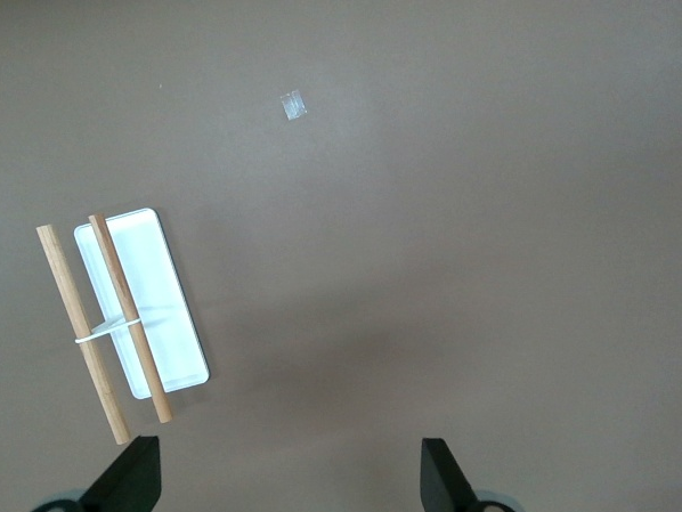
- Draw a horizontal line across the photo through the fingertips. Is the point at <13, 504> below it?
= yes
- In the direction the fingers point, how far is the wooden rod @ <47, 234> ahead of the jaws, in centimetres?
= 27.5
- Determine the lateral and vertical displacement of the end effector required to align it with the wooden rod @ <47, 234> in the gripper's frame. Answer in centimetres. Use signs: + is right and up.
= -25.9, 8.2
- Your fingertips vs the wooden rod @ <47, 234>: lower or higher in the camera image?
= lower
